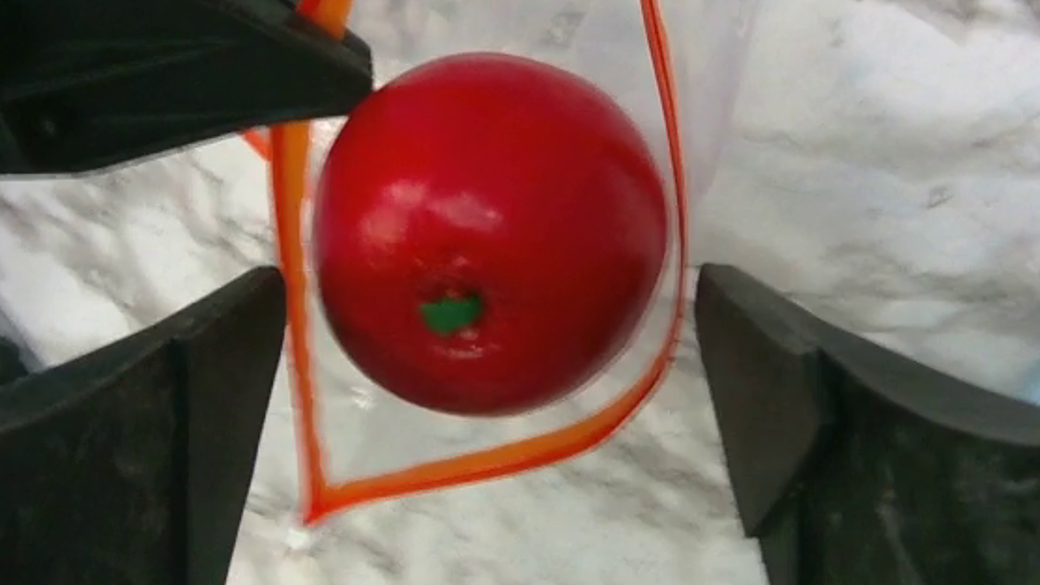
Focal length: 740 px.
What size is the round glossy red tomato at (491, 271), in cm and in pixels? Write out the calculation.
Physical size ≈ 7.3 cm
Edge pixels: (491, 55), (491, 413)
Apparent size = 413 - 55 = 358 px
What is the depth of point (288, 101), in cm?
18.0
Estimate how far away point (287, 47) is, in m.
0.168
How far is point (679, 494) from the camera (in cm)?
32.3
